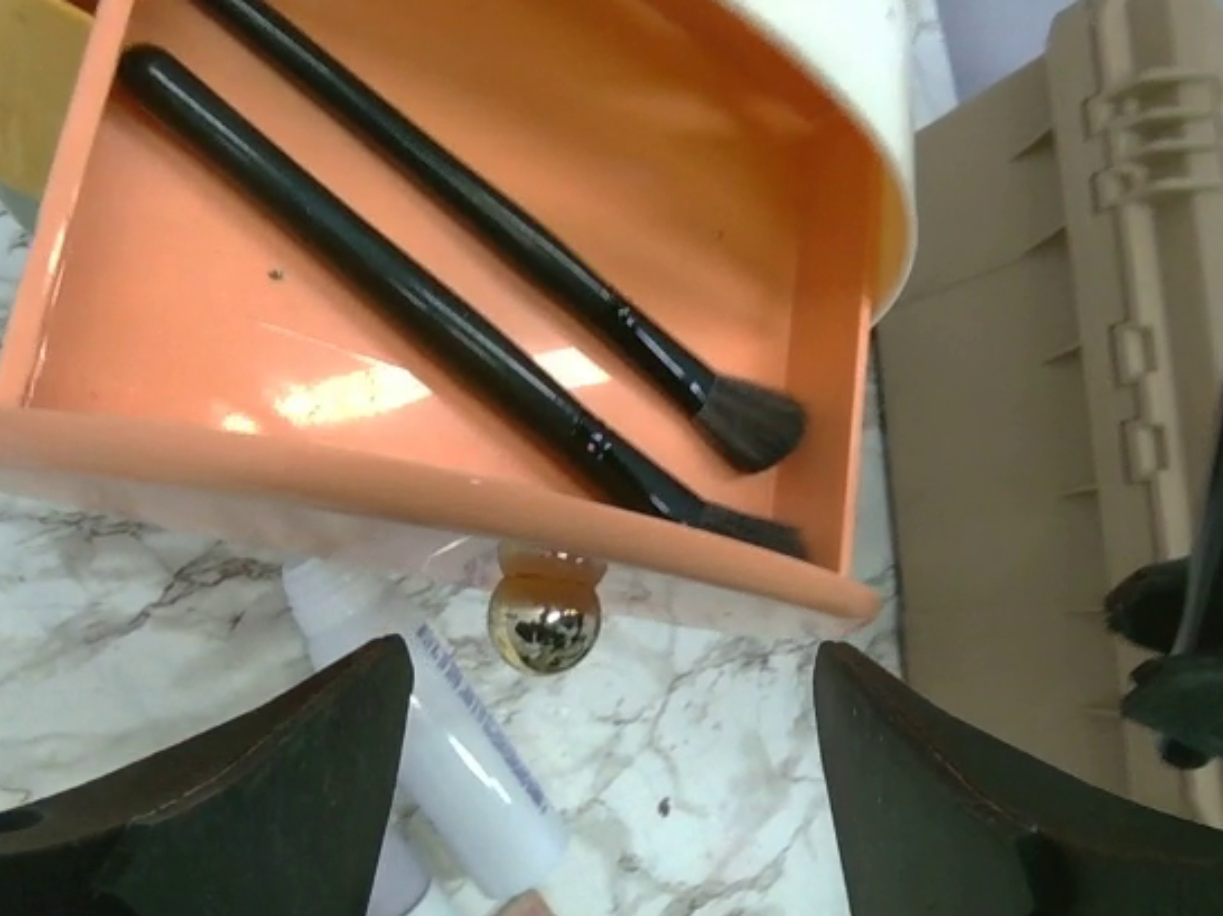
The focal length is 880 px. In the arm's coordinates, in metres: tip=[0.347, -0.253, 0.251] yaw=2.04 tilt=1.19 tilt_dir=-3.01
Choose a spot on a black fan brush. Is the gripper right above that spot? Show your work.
Black fan brush: pixel (162, 83)
Going straight down, the gripper lands at: (528, 666)
Gap right in the image ≈ -0.071 m
Gap up in the image ≈ 0.101 m
Image right, in the arm's axes = (cos(yaw), sin(yaw)) = (cos(2.04), sin(2.04)) = (-0.452, 0.892)
Image up, in the arm's axes = (-sin(yaw), cos(yaw)) = (-0.892, -0.452)
Move = gap right * image right + gap up * image up = -0.071 * (-0.452, 0.892) + 0.101 * (-0.892, -0.452) = (-0.058, -0.109) m
Goal = tip + move = (0.347, -0.253) + (-0.058, -0.109) = (0.289, -0.362) m
Length of the move = sqrt((-0.058)^2 + (-0.109)^2) = 0.123 m
Lined up (within 0.02 m)? 0.123 >= 0.02, so no
